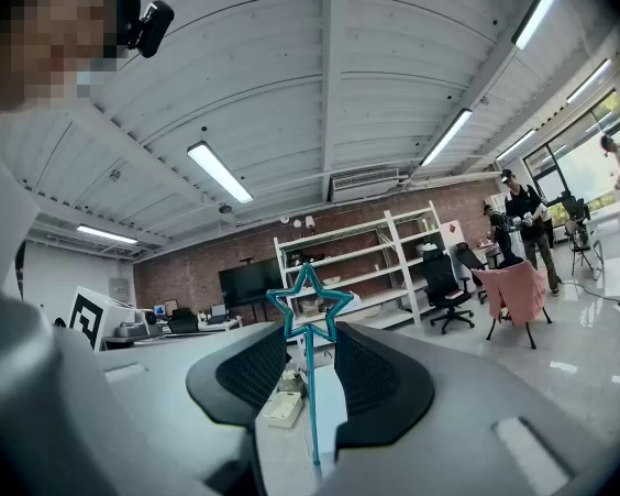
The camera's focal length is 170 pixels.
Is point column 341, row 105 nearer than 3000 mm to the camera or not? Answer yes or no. Yes
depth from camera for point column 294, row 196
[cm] About 320.9 cm
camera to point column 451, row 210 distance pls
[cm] About 313.5 cm
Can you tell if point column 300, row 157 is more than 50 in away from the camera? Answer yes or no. Yes
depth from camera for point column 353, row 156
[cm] About 232.3 cm
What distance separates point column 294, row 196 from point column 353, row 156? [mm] About 1383 mm
